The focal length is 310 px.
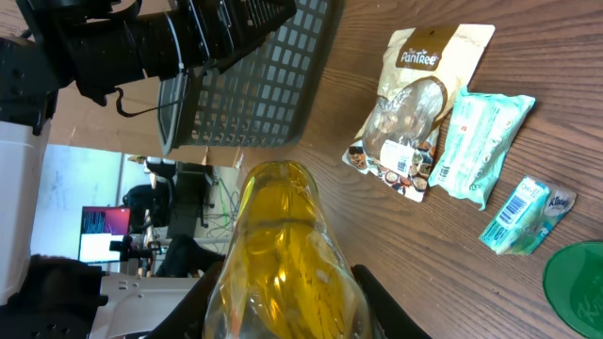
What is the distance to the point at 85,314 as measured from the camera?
0.324 m

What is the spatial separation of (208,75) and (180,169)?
3.108 meters

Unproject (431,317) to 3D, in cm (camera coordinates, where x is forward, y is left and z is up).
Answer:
(37.9, -16.5, -18.8)

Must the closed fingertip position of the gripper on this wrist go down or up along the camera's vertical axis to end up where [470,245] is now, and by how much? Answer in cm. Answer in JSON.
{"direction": "down", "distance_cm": 5.4}

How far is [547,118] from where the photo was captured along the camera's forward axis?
29.8cm

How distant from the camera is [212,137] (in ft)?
1.854

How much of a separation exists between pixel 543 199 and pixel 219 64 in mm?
320

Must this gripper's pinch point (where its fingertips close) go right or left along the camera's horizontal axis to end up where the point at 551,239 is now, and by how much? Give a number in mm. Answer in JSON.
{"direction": "right", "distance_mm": 239}

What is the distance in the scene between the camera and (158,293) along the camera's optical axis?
0.380 metres

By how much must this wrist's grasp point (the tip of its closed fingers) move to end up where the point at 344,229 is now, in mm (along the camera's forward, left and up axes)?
(439, -80, -73)

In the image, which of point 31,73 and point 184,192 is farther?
point 184,192

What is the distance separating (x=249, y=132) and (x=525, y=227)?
46.2 centimetres

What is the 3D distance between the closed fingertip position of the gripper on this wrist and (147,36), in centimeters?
27.4

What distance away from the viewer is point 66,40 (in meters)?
0.252

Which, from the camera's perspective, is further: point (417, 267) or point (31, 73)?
point (417, 267)

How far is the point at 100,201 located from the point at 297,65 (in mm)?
3951

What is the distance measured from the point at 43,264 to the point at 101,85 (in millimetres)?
228

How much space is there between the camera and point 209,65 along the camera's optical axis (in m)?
0.311

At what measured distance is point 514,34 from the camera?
332mm

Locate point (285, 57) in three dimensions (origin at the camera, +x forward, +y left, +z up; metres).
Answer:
(0.573, 0.024, 0.206)

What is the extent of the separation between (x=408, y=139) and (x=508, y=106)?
0.120 m

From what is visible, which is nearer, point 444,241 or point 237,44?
point 237,44

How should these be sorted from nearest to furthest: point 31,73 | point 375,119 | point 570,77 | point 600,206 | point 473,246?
point 31,73, point 600,206, point 570,77, point 473,246, point 375,119

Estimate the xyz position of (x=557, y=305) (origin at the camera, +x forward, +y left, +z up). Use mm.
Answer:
(213, -181, -97)

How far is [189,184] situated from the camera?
3469mm

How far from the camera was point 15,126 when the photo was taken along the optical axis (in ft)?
0.813

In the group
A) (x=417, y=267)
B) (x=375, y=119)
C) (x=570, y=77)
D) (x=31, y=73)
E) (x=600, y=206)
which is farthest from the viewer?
(x=375, y=119)
